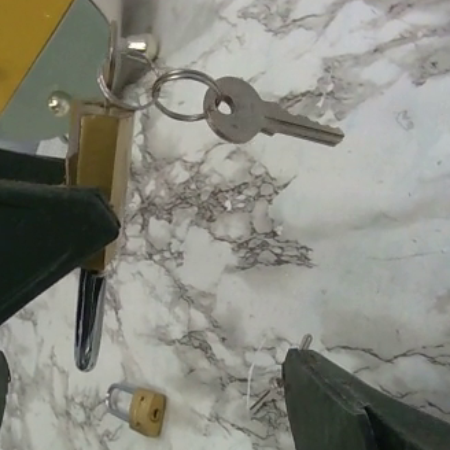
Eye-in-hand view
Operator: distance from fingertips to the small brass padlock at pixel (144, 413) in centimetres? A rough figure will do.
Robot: 23
